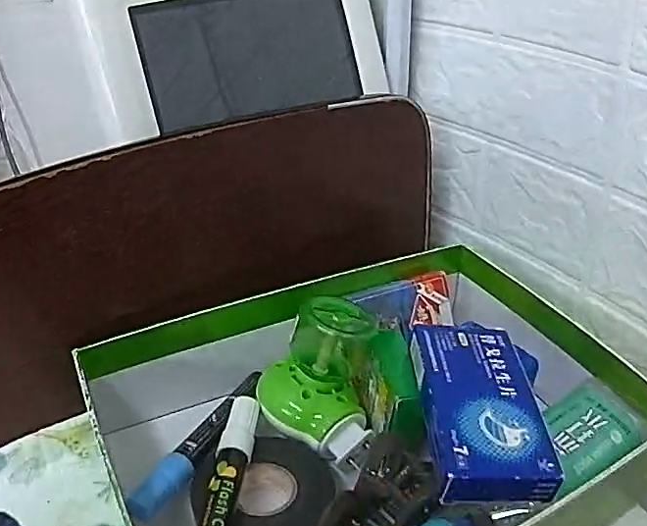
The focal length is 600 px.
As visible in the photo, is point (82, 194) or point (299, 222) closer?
point (82, 194)

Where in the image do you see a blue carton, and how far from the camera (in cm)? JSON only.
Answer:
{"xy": [488, 414], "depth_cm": 26.4}

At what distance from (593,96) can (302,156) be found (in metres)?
0.19

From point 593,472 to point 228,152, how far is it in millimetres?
260

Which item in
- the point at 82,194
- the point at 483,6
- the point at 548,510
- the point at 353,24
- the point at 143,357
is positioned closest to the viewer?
the point at 548,510

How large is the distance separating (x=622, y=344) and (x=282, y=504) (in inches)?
9.89

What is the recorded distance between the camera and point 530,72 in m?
0.38

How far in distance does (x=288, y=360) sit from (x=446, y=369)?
100mm

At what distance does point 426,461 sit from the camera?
0.28 m

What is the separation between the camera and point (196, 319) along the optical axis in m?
0.35

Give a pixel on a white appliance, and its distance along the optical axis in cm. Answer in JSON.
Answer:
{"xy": [233, 41], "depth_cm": 37.4}

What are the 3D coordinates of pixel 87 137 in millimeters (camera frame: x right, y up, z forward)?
(-154, 88, 376)

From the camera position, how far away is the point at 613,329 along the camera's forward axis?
1.233 ft

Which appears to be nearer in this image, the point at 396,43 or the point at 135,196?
the point at 135,196

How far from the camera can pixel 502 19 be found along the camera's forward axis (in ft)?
1.24

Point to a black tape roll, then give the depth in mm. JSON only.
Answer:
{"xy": [265, 502], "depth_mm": 286}

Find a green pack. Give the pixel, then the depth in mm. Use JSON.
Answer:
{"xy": [591, 426], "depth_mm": 285}

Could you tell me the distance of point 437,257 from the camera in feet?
1.38

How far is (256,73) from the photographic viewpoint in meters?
0.39

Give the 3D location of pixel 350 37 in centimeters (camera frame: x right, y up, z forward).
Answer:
(2.3, 16.8, 42.6)

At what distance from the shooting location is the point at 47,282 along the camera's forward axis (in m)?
0.30
